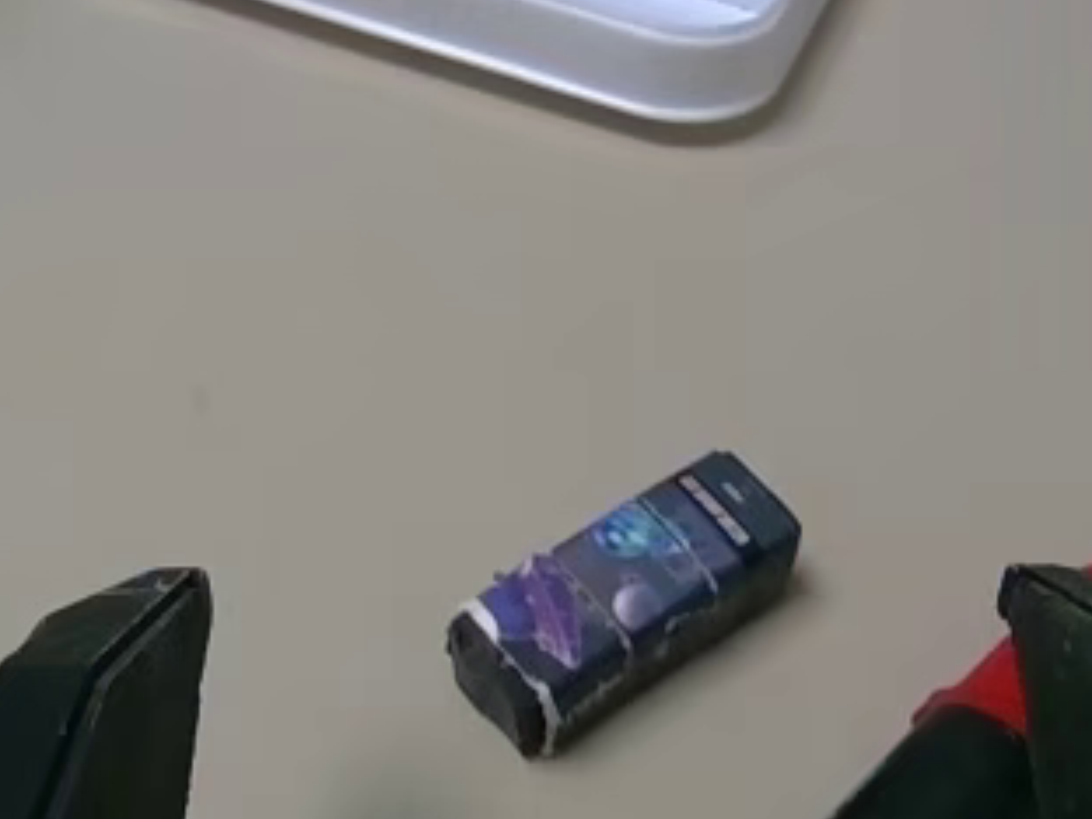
| width (the small dark eraser @ 635,593) (cm) | 2.0 |
| the small dark eraser @ 635,593 observed depth (cm) | 16.2 |
| the small dark eraser @ 635,593 maximum length (cm) | 4.5 |
